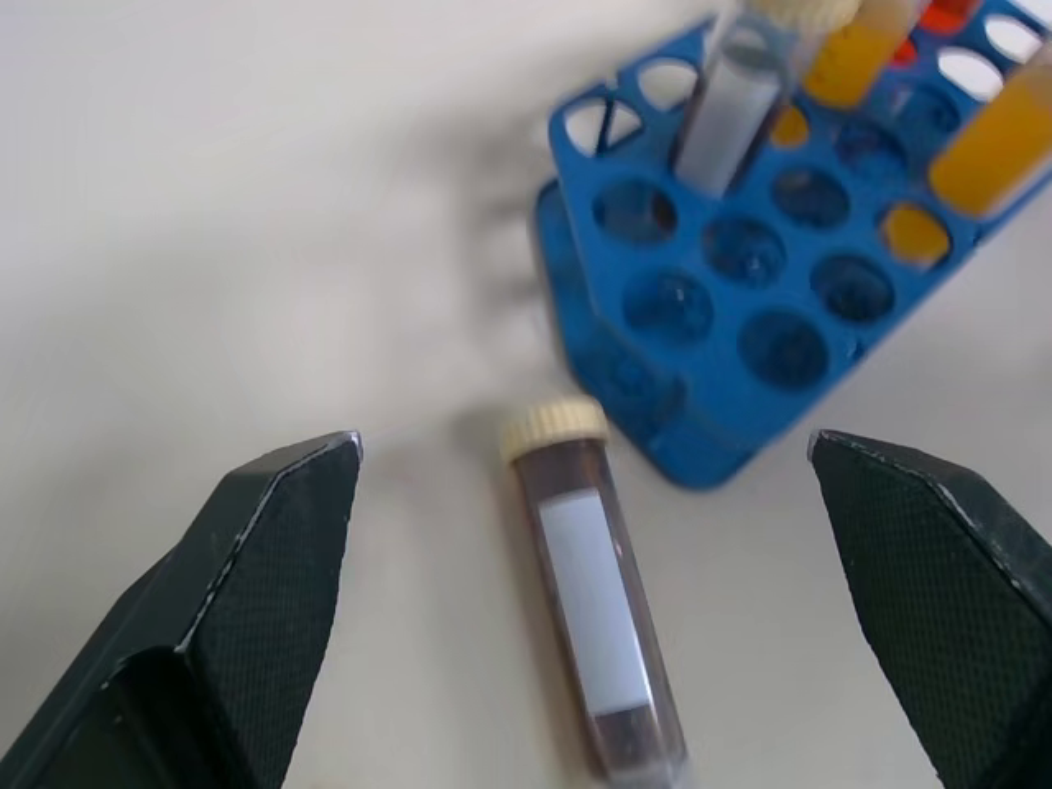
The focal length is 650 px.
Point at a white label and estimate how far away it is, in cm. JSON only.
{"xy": [604, 641], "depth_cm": 16.1}
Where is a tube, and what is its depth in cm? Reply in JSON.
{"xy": [553, 447], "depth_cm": 18.1}
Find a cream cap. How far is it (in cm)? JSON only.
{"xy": [571, 418], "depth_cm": 18.3}
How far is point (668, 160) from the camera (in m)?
0.20
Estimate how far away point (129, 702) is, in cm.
5.5
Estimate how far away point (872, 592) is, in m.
0.09
